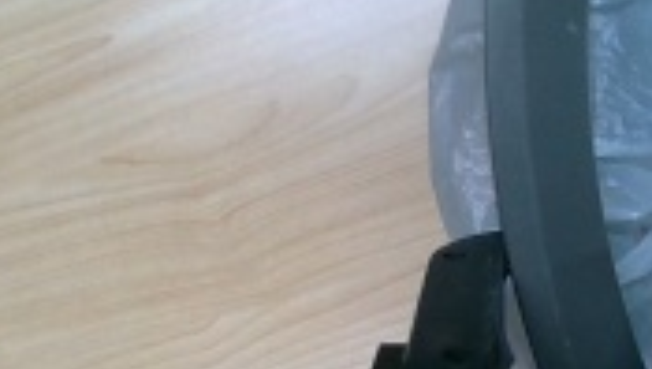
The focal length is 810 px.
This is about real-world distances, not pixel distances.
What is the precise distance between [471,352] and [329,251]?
13.24 inches

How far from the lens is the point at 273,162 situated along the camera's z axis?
1.388ft

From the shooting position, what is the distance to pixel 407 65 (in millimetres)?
400

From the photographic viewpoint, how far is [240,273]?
0.430m

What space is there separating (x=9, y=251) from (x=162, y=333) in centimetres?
9.5

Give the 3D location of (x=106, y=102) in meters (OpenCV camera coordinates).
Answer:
(-0.108, -0.041, 0.454)

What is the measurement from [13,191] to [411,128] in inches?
8.60

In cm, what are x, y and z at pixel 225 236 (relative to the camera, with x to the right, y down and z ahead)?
(-4.9, 2.7, 43.2)

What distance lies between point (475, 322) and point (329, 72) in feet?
1.105

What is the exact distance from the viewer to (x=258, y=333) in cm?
42.7

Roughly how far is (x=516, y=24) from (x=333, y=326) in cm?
34.1

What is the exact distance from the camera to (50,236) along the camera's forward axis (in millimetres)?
466

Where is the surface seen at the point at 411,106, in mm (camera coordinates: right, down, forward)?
(43, -38, 399)

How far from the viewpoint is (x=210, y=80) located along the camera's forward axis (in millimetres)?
434

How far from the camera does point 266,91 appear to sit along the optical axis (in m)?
0.424

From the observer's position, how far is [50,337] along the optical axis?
0.467m

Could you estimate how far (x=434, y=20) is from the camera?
395mm
